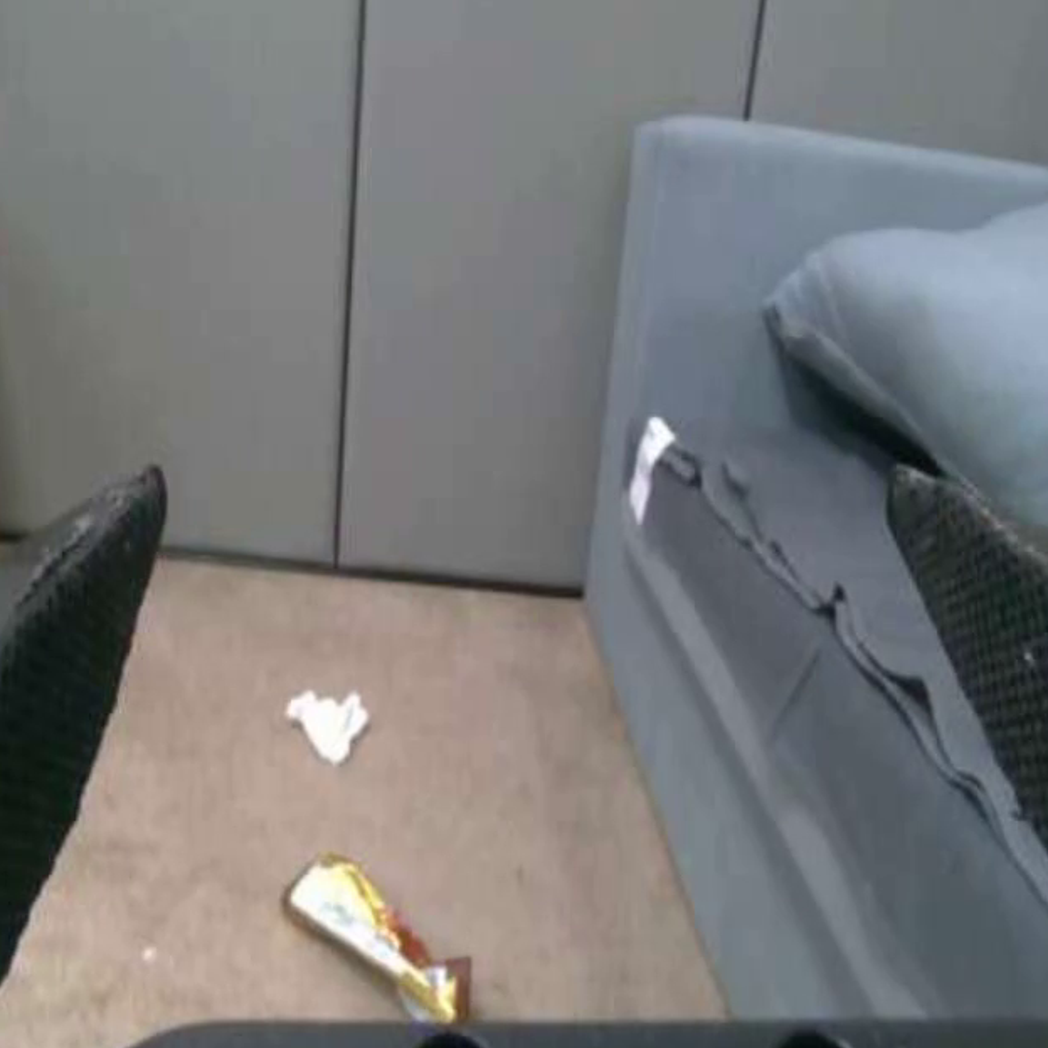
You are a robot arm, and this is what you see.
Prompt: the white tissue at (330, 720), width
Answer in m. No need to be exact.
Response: 0.09

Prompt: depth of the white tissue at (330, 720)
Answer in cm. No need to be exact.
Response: 100

